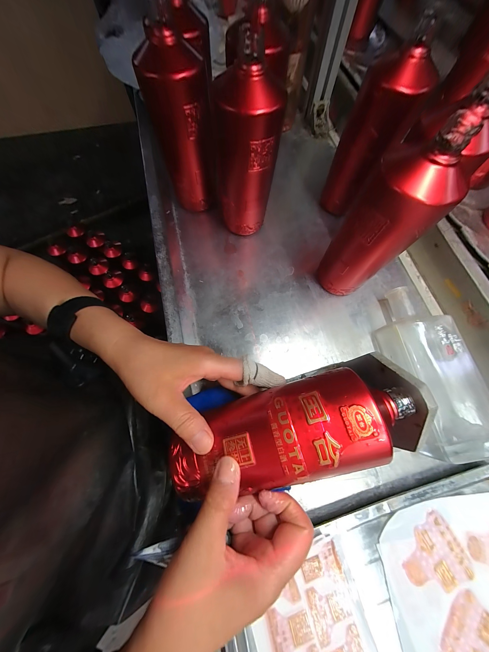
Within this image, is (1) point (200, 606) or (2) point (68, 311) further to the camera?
(2) point (68, 311)

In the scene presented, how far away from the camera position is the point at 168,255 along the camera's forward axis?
1.175 ft

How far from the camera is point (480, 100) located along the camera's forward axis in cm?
20.4

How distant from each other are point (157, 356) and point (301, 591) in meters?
0.295

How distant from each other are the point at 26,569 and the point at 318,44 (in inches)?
33.80

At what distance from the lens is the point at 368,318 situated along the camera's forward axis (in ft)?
1.141

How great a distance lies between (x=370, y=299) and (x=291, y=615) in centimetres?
40.9

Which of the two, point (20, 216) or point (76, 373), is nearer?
point (76, 373)

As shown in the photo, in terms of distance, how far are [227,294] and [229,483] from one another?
0.257 m

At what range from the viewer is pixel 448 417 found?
0.829 ft

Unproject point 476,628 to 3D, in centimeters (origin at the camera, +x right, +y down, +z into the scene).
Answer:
(24.6, 32.0, 22.5)

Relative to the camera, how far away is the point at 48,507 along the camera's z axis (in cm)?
16.9

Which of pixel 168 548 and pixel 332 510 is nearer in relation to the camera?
pixel 168 548

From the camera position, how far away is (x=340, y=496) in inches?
10.29

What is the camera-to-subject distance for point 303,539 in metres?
0.150

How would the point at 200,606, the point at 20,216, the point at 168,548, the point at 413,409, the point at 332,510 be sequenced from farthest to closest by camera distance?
1. the point at 20,216
2. the point at 332,510
3. the point at 413,409
4. the point at 168,548
5. the point at 200,606

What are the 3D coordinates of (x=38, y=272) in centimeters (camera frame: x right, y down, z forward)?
(-24.3, -6.3, 25.1)

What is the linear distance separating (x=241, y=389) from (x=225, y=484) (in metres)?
0.090

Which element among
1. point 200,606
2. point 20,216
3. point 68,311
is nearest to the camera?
point 200,606

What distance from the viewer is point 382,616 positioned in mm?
225

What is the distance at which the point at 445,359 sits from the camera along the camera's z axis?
27.6 cm

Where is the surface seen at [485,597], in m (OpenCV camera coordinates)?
(0.262, 0.296, 0.231)

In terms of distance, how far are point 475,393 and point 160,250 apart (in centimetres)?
48.7
